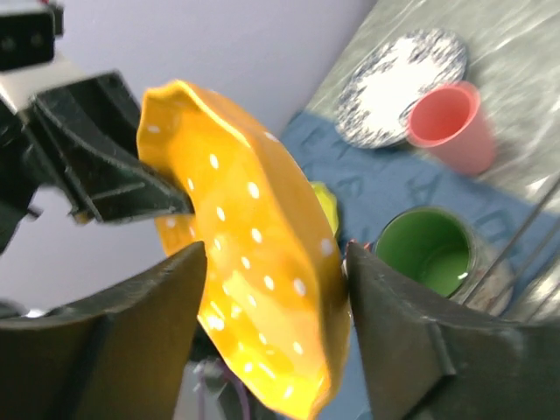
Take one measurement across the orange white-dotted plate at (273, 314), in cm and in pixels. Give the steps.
Actual size ≈ 15.7 cm
Edges: (172, 82), (327, 402)
Apparent size = √((327 − 172)² + (402 − 82)²) = 356 px
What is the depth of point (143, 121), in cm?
20.2
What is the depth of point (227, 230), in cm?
20.6
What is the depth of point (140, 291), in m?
0.090
